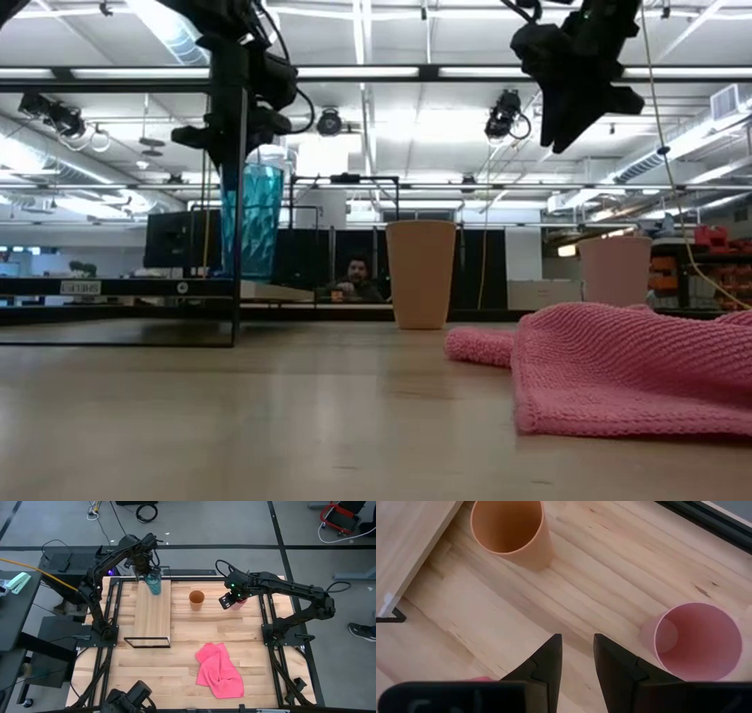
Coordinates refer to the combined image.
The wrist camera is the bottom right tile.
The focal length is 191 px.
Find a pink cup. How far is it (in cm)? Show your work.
Location: (696, 642)
Edge pixels: (669, 610), (726, 675)
Size in the image = √((726 − 669)² + (675 − 610)²) = 86 px
True size ≈ 10.4 cm
Distance = focal length × true size / size in the image = 191 × 10.4 / 86 = 23.1 cm
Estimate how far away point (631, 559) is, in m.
0.309
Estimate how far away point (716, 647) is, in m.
0.207
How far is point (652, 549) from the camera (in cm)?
30.5
